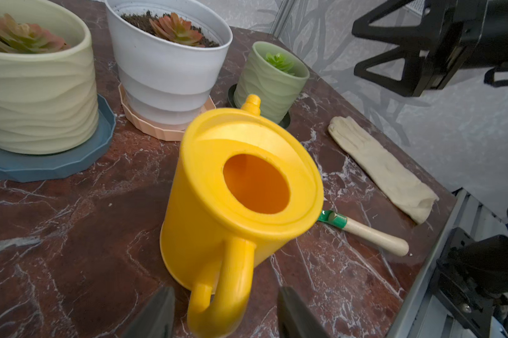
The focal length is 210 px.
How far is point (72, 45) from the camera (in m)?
0.20
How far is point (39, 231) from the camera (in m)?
0.17
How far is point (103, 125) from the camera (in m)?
0.25
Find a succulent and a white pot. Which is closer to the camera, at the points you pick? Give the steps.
Succulent: pixel (172, 28), depth ≈ 23.0 cm
White pot: pixel (168, 72), depth ≈ 20.2 cm
Compare the depths: 20.2 < 23.0
Closer to the camera: white pot
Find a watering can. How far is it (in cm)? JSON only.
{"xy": [249, 149], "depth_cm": 13.3}
